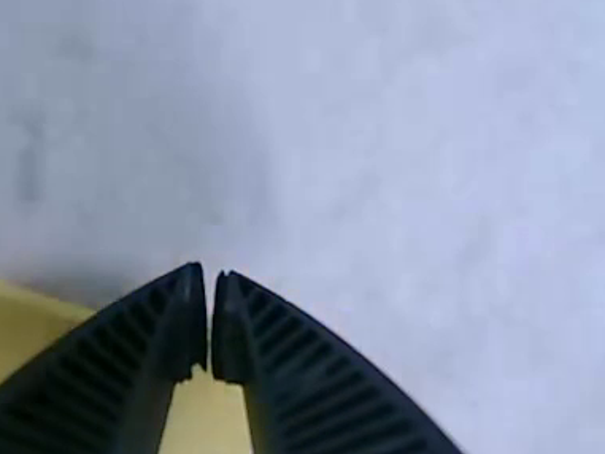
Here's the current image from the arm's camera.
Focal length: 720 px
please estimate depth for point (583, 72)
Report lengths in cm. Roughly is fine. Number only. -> 18
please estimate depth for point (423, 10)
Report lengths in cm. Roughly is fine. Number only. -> 17
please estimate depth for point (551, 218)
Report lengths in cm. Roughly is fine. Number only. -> 18
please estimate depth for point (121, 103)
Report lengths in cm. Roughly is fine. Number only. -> 15
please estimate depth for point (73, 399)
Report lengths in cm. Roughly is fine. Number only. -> 9
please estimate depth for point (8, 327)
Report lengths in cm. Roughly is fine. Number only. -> 14
